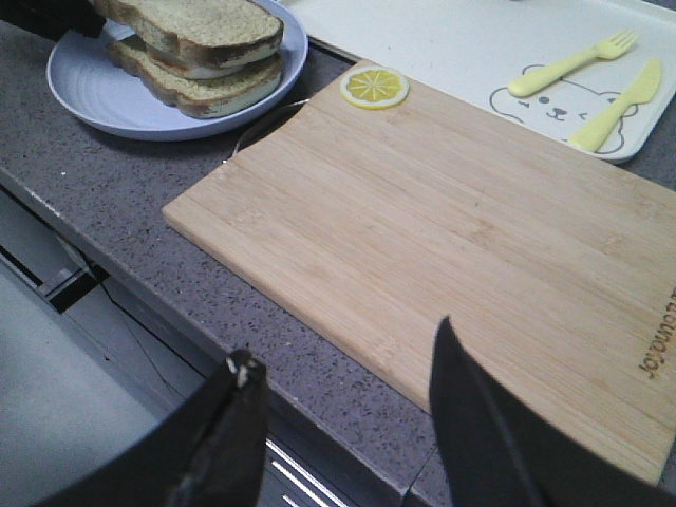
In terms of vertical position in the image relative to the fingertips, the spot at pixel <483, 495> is further down.
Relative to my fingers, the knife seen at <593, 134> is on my right.
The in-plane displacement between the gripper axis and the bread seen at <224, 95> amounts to 10 centimetres left and 3 centimetres up.
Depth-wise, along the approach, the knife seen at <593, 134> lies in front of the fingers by 33 centimetres.
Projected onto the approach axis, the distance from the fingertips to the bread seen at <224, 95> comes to 35 centimetres.
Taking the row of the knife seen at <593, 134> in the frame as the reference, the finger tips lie below it.
